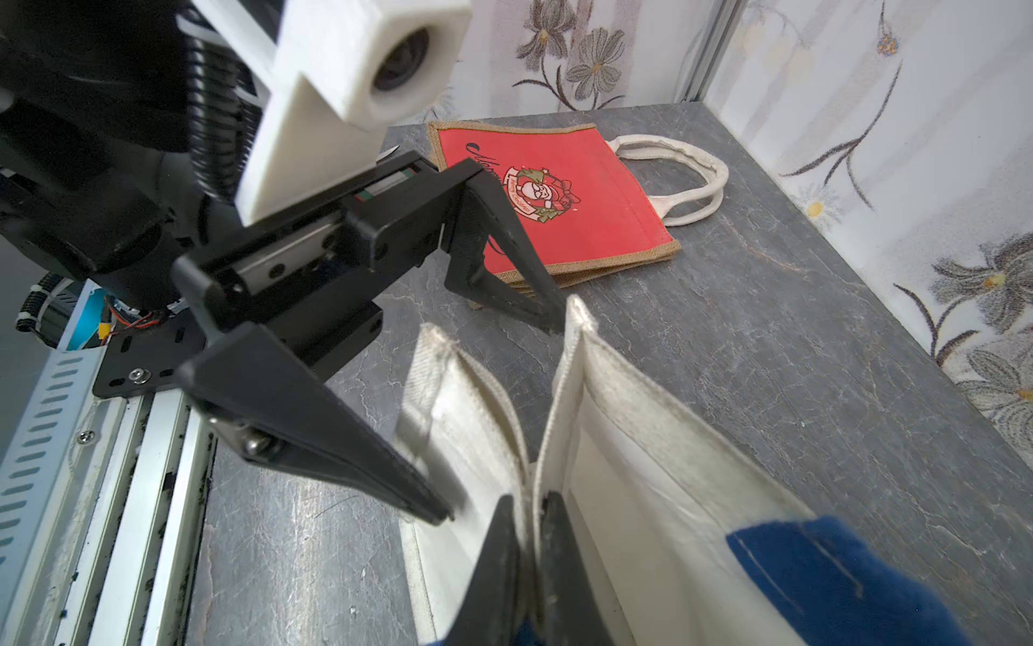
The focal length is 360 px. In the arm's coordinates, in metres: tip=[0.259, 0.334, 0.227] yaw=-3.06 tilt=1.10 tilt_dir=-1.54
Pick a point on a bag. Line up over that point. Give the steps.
Bag: at (593, 223)
Spot straight below the gripper: (526, 521)
Gap right in the picture ≈ 0.097 m
Gap up in the picture ≈ 0.328 m
Picture right, in the arm's axes = (cos(yaw), sin(yaw)) = (cos(-3.06), sin(-3.06)) = (-0.997, -0.082)
Picture up, in the arm's axes = (-sin(yaw), cos(yaw)) = (0.082, -0.997)
Move = gap right × picture right + gap up × picture up = 0.097 × (-0.997, -0.082) + 0.328 × (0.082, -0.997) = (-0.070, -0.335) m
Goal = tip + move = (0.259, 0.334) + (-0.070, -0.335) = (0.189, -0.001) m
Length of the move = √((-0.070)² + (-0.335)²) = 0.342 m
Lined up already (within 0.02 m)? 0.342 ≥ 0.02, so no
